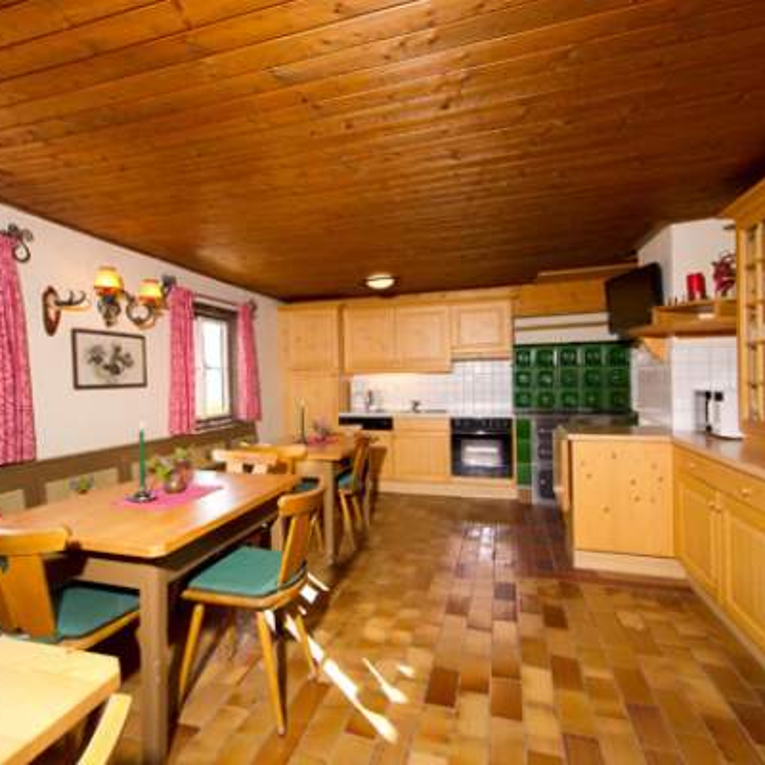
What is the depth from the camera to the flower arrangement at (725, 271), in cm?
292.0
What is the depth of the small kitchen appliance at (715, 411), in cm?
283.4
